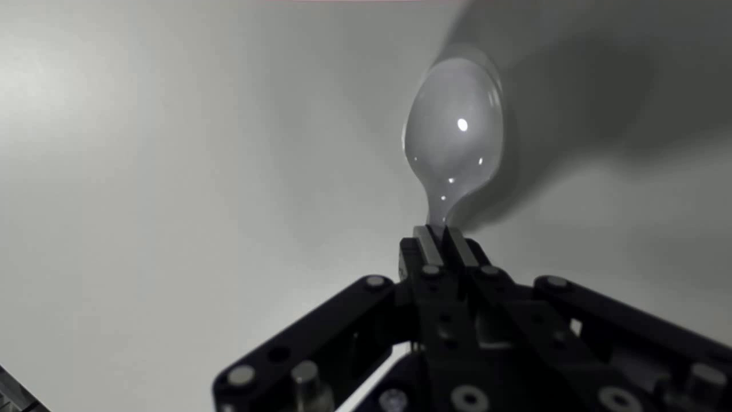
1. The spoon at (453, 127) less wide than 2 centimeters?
no
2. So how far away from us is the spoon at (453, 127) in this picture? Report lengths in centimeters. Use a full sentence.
Looking through the camera, the spoon at (453, 127) is about 16.0 centimeters away.
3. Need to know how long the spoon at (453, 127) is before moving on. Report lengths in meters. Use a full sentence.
The overall length of the spoon at (453, 127) works out to 0.066 meters.
